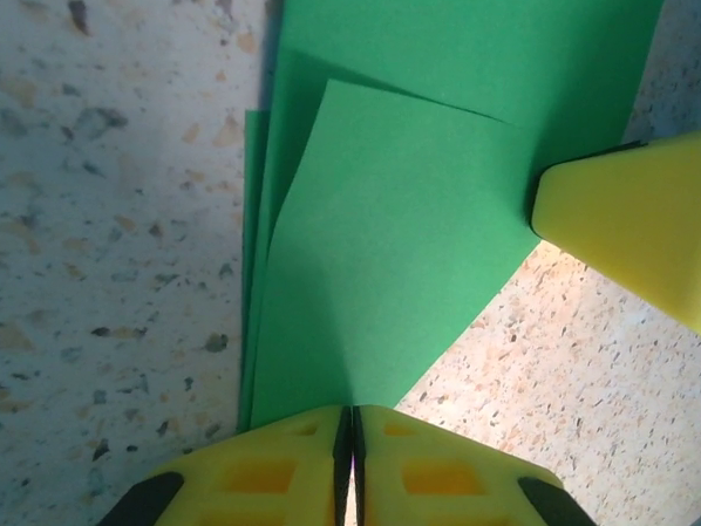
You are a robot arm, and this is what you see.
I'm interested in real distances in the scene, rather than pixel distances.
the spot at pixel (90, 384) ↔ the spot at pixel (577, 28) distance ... 4.4 in.
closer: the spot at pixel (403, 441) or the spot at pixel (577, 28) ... The spot at pixel (403, 441).
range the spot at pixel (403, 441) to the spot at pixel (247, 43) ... 2.5 in.
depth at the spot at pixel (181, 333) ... 2.8 in.
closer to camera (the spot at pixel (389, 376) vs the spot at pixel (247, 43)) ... The spot at pixel (247, 43).
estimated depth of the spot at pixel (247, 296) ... 2.9 in.
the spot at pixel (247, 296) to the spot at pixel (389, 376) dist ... 1.5 in.
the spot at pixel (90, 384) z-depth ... 2.6 in.
